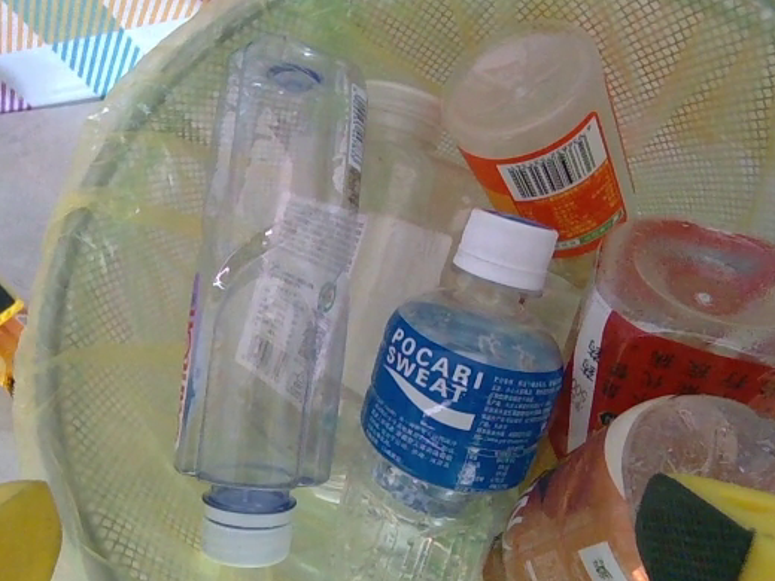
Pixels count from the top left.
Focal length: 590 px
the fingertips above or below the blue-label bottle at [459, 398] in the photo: Below.
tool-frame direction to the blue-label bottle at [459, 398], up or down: Down.
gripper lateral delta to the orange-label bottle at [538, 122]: 6.8 centimetres right.
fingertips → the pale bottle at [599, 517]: 7.5 centimetres.
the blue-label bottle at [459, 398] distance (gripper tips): 10.0 centimetres.
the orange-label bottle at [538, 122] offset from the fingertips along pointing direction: 14.3 centimetres.
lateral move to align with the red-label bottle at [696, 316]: 10.1 centimetres right.
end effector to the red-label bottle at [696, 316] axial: 7.9 centimetres.
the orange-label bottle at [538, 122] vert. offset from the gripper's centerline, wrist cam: 3.4 centimetres up.
